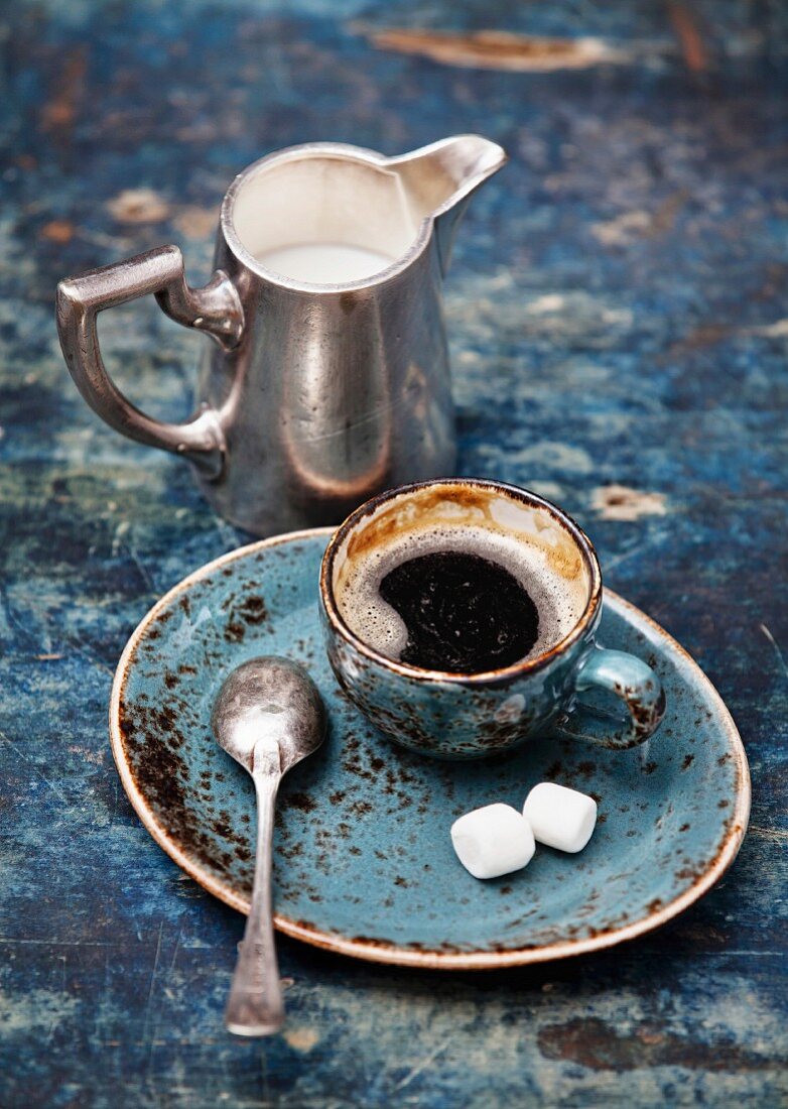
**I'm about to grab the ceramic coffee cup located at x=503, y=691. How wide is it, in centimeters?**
About 6.4 cm, judging by the image.

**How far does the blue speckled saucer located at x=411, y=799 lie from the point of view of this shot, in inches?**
About 17.6 in from the camera.

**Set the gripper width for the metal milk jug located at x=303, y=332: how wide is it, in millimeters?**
I'd say 113 mm.

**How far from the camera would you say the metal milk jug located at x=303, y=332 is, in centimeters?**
47.2 cm, roughly.

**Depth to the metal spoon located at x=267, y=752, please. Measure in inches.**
Around 17.4 in.

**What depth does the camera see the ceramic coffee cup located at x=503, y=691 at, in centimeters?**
It's roughly 41.9 cm from the lens.

